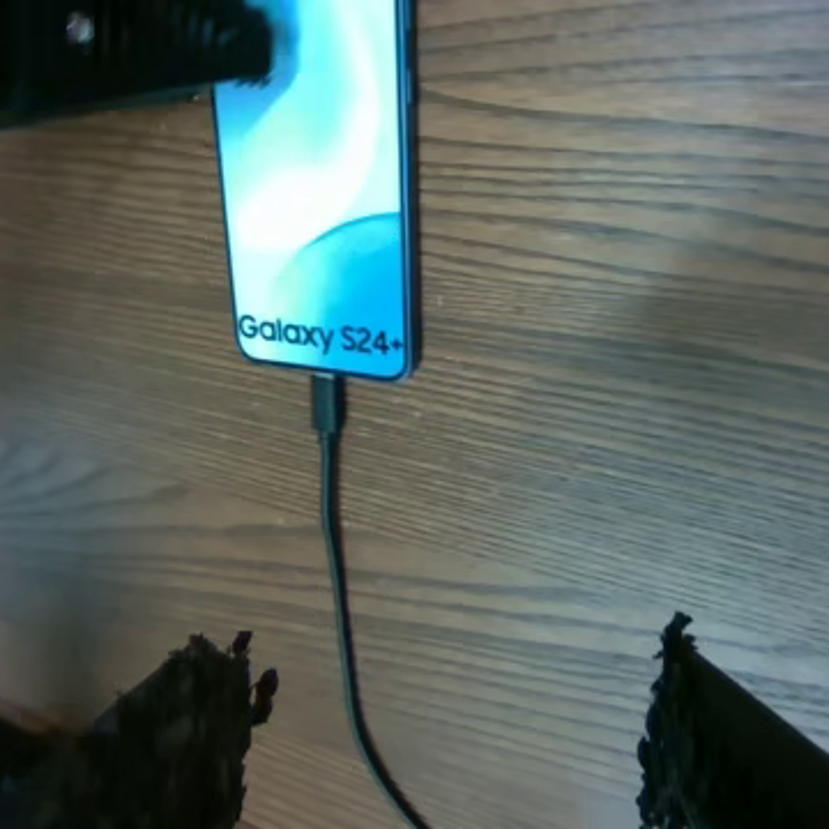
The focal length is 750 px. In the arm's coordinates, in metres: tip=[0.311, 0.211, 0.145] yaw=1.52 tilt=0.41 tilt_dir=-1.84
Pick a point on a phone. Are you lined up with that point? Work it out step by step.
Phone: pixel (316, 127)
Where the gripper would land: (655, 371)
Error right in the picture: about -0.113 m
Error up in the picture: about 0.070 m
Picture right, in the arm's axes = (cos(yaw), sin(yaw)) = (cos(1.52), sin(1.52)) = (0.051, 0.999)
Picture up, in the arm's axes = (-sin(yaw), cos(yaw)) = (-0.999, 0.051)
Move = error right * picture right + error up * picture up = -0.113 * (0.051, 0.999) + 0.070 * (-0.999, 0.051) = (-0.076, -0.109) m
New position = tip + move = (0.311, 0.211) + (-0.076, -0.109) = (0.235, 0.102) m
Length of the move = sqrt((-0.076)^2 + (-0.109)^2) = 0.133 m
Lined up (within 0.02 m)? 0.133 >= 0.02, so no
